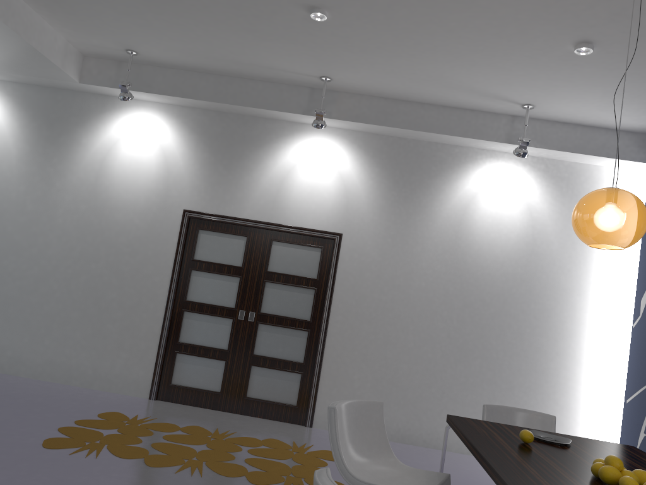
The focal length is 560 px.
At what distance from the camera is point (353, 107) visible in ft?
19.2

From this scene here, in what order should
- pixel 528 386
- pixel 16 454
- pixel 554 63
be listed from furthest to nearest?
pixel 528 386
pixel 554 63
pixel 16 454

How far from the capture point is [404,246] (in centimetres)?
598

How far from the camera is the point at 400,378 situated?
5.85 meters

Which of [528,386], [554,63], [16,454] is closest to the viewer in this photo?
[16,454]

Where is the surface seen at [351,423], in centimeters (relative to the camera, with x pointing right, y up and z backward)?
(16, -103, -320)

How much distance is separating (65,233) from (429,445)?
4.51 metres

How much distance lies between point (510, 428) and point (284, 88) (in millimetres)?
4054

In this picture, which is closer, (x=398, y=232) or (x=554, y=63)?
(x=554, y=63)

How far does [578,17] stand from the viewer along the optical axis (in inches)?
149

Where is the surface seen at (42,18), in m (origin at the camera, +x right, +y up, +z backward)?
(-2.61, 2.08, -5.21)

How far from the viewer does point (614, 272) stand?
5.85 metres

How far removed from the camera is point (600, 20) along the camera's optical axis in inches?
149

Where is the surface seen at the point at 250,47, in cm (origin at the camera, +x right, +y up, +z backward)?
(-66, 178, -511)

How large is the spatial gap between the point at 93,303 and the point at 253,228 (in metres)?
1.92

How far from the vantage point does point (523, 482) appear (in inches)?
87.0

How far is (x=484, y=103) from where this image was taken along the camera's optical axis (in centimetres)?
556

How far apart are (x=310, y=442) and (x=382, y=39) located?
3.65 m

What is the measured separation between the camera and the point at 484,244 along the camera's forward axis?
5942 millimetres

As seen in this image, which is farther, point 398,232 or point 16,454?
point 398,232

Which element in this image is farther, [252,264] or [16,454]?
[252,264]

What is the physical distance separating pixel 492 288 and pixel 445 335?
697 millimetres

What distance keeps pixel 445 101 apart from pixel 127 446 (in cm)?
429
